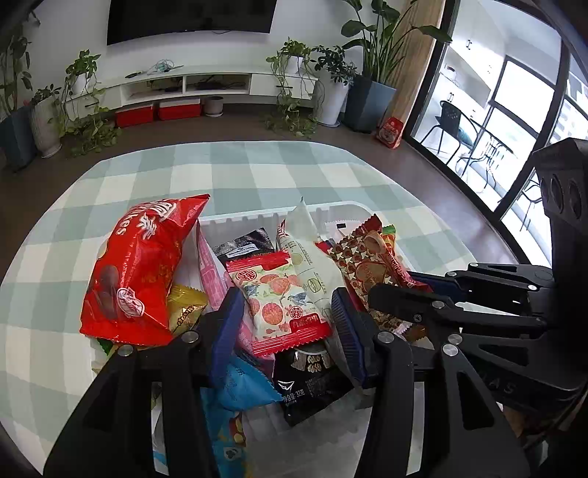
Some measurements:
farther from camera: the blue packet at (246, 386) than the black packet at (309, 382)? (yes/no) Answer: no
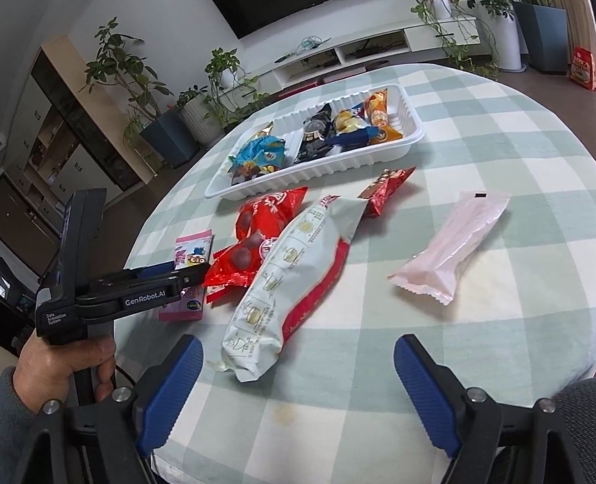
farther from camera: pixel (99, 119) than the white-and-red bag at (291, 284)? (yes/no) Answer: yes
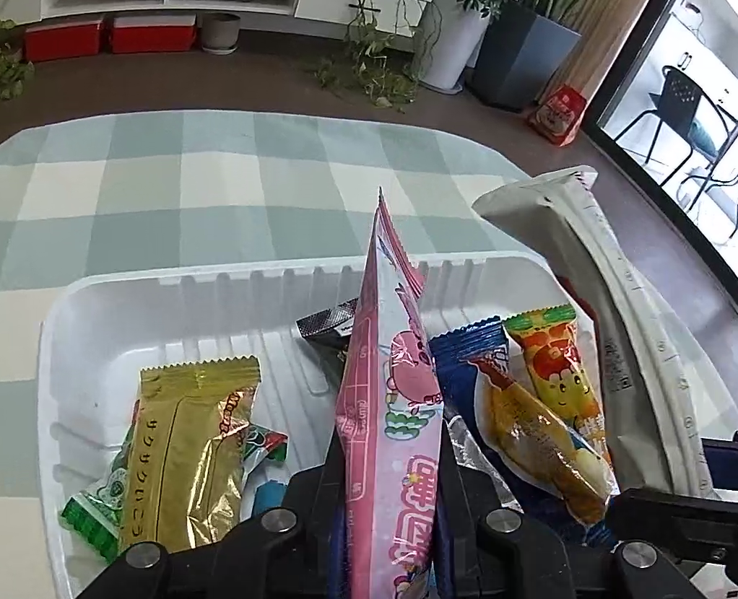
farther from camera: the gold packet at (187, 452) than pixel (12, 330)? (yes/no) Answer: no
